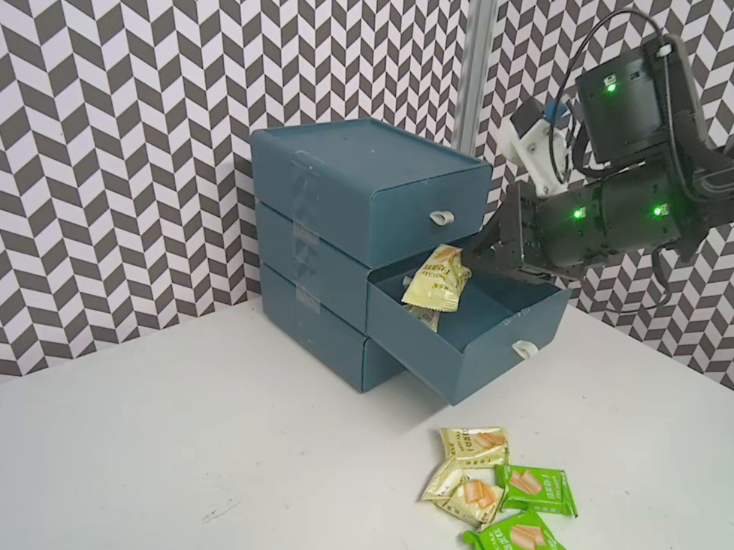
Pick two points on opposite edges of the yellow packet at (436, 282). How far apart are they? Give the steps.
Real size ≈ 6.8 cm
Opposite edges: (427, 307), (452, 246)
Size in the image = sqrt((452 - 427)^2 + (307 - 246)^2) = 66 px
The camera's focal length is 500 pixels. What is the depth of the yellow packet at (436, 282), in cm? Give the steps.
Depth = focal length * real size / size in the image = 500 * 6.8 / 66 = 51.5 cm
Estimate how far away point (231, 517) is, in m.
0.438
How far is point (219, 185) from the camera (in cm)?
64.1
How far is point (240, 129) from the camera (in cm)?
62.9
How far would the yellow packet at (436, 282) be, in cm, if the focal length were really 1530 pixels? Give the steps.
Depth = focal length * real size / size in the image = 1530 * 6.8 / 66 = 157.6 cm
